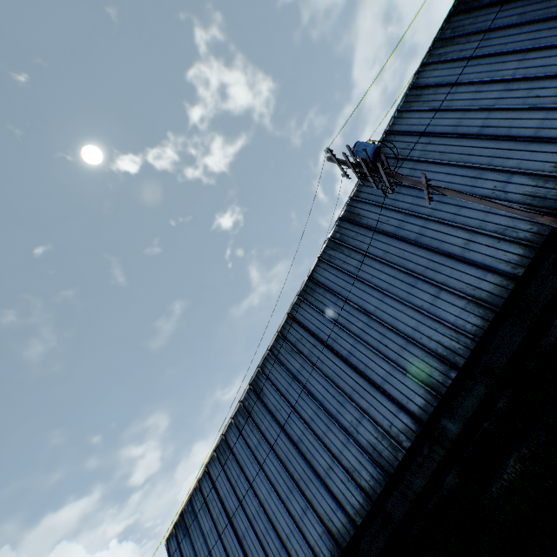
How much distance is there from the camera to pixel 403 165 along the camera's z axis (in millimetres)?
15859

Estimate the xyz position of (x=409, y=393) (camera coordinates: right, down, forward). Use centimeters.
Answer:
(600, 529, 1277)

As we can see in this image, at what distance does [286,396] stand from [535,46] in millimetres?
21641

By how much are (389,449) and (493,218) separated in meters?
11.4

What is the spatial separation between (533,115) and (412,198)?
18.5 feet

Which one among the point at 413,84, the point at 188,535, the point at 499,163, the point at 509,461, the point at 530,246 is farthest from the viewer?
the point at 188,535

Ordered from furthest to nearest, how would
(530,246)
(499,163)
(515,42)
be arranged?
(515,42) → (499,163) → (530,246)

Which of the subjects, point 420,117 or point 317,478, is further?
point 420,117

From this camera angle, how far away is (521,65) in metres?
13.0

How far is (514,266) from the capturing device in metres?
11.4

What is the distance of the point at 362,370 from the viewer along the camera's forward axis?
47.6 ft

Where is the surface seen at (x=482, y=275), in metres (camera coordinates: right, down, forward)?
(8.81, -0.13, 12.02)

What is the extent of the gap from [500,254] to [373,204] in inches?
272

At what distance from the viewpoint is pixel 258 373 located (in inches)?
762

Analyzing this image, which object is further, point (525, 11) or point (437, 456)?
point (525, 11)

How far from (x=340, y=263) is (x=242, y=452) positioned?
554 inches

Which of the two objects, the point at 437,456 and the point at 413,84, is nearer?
the point at 437,456

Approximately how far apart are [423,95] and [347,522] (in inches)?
902

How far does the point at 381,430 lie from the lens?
13.1 meters

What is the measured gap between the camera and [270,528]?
51.8ft

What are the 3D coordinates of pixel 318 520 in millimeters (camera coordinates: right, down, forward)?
(1990, 12134, 13992)

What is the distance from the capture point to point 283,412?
674 inches

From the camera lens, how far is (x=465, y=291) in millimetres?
12305
